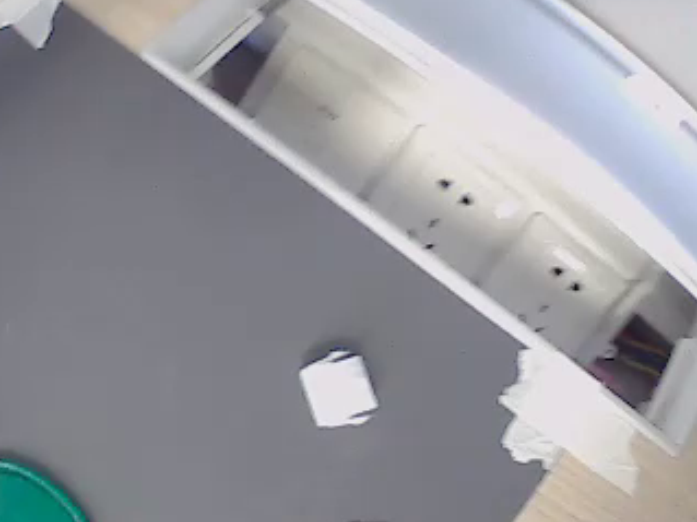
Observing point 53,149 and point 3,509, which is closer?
point 3,509

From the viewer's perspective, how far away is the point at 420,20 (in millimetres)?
293

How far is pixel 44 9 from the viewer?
0.916 ft

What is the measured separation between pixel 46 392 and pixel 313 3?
24.5 cm

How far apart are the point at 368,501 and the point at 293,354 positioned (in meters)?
0.069

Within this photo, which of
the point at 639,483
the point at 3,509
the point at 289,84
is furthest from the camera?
the point at 289,84

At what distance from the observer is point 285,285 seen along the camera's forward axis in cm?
25.5

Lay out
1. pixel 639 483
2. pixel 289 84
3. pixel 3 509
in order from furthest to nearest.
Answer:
pixel 289 84 > pixel 639 483 > pixel 3 509

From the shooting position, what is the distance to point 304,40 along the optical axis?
1.029ft

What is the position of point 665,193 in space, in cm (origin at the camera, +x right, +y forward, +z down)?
(15.8, 27.1, -3.1)

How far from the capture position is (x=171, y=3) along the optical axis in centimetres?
29.0

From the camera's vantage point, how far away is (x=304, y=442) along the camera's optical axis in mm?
237

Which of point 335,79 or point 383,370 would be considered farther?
point 335,79

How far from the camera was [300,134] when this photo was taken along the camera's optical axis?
29.6cm

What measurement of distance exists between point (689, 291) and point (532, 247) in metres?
0.102

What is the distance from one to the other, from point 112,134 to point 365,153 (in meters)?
0.124

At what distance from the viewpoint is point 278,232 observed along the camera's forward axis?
261 mm

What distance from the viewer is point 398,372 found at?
0.823 feet

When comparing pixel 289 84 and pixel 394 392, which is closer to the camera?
pixel 394 392

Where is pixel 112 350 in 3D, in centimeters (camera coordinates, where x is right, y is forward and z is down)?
(-9.7, 23.7, 3.9)

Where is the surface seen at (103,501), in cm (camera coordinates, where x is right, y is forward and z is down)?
(-10.3, 21.7, 10.4)

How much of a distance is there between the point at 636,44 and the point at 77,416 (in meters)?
0.292
